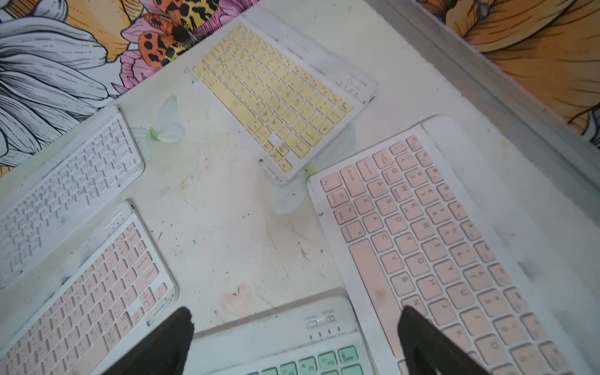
**Question:** Tell me the distance between the point at column 133, row 15 and the point at column 378, row 123. (Unit: metres) Number only.
**Answer:** 0.376

**Question:** So how much further back is the point at column 133, row 15 than the point at column 341, row 202, then (metres)? Number only.
**Answer:** 0.101

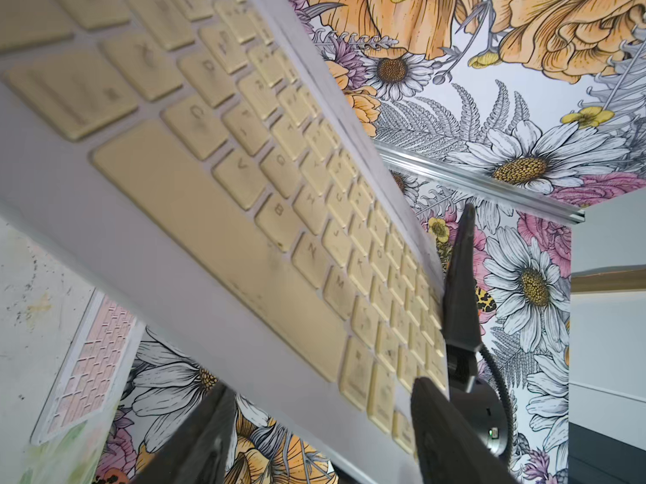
**Question:** Tell me the distance between the point at column 180, row 125 and the point at column 410, row 178. (Unit: metres) Number only.
**Answer:** 0.715

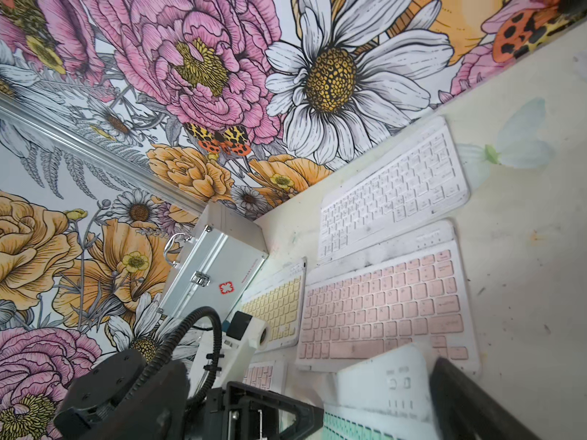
**Question:** Tell me the distance between the point at column 553, row 152 and the point at column 522, row 153. (Unit: metres) Number only.
**Answer:** 0.023

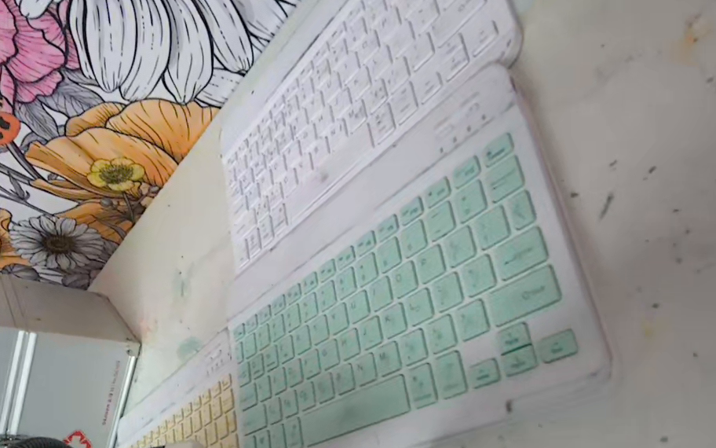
**Question:** Tell me the distance between the point at column 384, row 0 and the point at column 215, row 20. (Unit: metres) Number only.
**Answer:** 0.179

